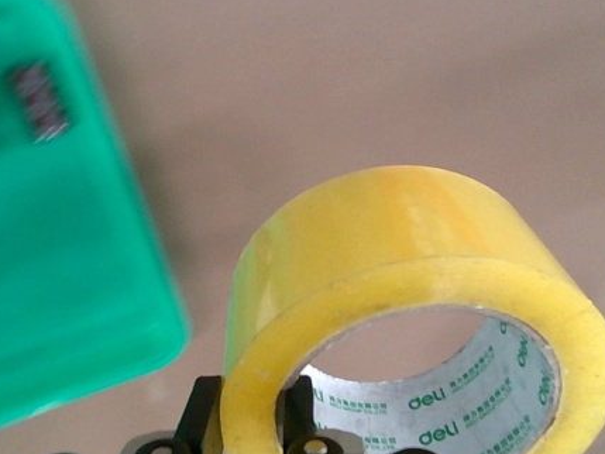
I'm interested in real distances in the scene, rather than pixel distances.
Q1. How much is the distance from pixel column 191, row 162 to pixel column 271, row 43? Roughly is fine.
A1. 12 cm.

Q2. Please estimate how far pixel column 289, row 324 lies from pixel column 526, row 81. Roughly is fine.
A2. 46 cm.

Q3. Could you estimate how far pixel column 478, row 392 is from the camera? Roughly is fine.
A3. 20 cm.

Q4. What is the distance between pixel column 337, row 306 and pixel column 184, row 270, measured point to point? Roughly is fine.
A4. 37 cm.

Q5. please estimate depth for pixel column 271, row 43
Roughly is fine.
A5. 42 cm.

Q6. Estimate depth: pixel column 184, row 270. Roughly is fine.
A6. 49 cm.

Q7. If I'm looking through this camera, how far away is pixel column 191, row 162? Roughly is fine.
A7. 44 cm.

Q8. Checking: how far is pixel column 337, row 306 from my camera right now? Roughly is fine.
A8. 13 cm.

